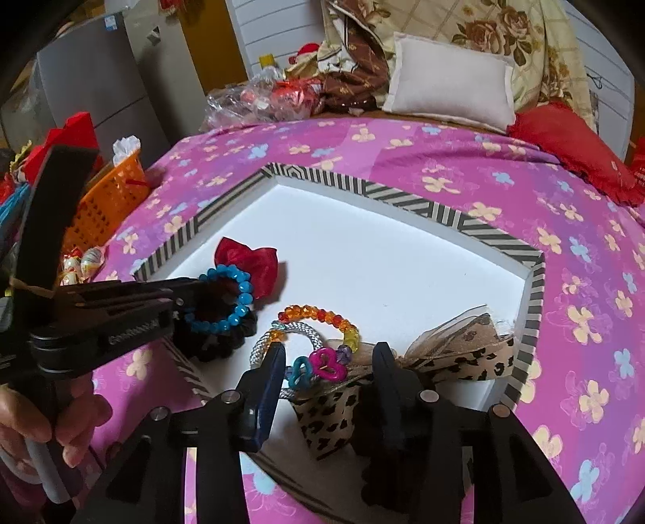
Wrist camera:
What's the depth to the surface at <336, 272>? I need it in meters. around 0.210 m
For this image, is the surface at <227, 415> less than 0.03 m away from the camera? no
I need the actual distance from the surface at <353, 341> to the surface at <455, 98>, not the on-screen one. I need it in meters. around 0.729 m
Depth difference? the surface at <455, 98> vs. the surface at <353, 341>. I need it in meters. around 0.317 m
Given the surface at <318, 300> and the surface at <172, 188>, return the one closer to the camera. the surface at <318, 300>
